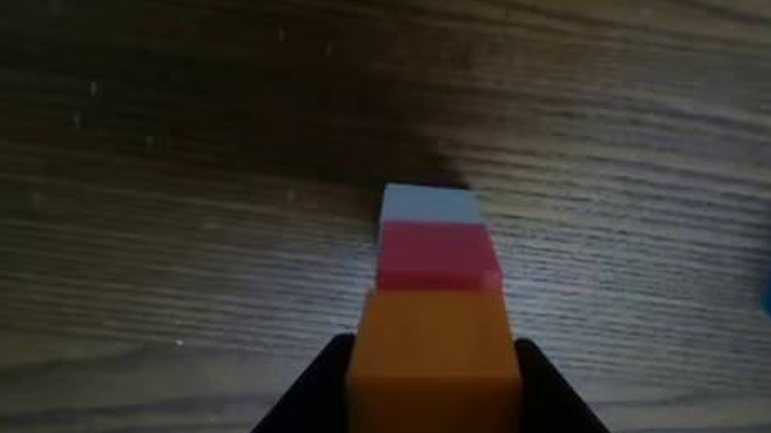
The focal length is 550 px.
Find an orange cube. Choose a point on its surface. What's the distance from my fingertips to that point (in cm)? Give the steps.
Where the fingertips would meet: pixel (427, 372), depth ≈ 9.6 cm
Orange cube: pixel (432, 380), depth ≈ 7.9 cm
Ahead = object depth − fingertip depth = 7.9 − 9.6 = -1.7 cm
Right of the fingertips ≈ 0.1 cm
Down from the fingertips ≈ -0.5 cm
Distance = √(ahead² + right² + down²) = √((-1.7)² + 0.1² + (-0.5)²) = 1.8 cm
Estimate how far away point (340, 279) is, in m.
0.166
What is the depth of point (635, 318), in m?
0.172
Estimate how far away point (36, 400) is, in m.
0.174
